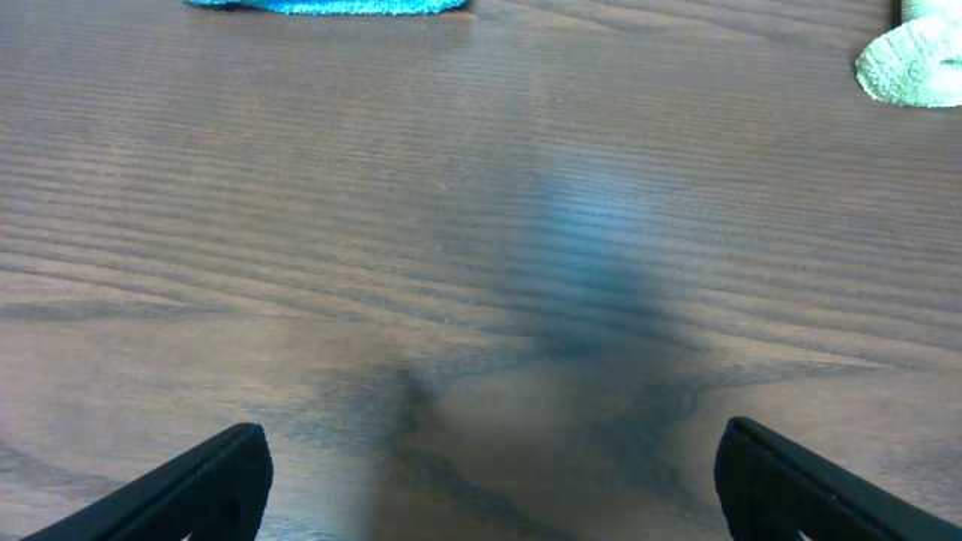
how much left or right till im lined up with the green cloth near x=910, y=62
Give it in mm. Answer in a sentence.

Relative to the jaws, the side-to-side position of the green cloth near x=910, y=62 is 208 mm right.

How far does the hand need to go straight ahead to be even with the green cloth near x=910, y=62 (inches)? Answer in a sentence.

Moving straight along its axis, the tool tip reaches the level of the green cloth near x=910, y=62 after 7.4 in.

